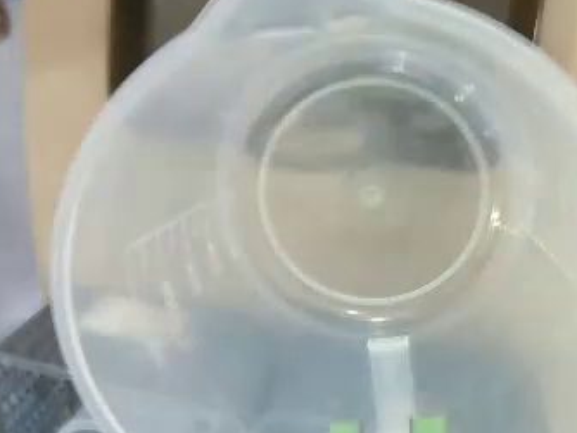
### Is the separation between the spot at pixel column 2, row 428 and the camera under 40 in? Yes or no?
Yes.

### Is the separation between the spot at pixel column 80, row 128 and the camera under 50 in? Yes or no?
Yes.

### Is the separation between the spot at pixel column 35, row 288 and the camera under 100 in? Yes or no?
Yes.

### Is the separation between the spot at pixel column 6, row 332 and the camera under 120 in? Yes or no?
Yes.

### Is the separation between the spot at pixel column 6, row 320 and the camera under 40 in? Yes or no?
No.

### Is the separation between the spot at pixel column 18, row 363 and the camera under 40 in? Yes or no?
Yes.

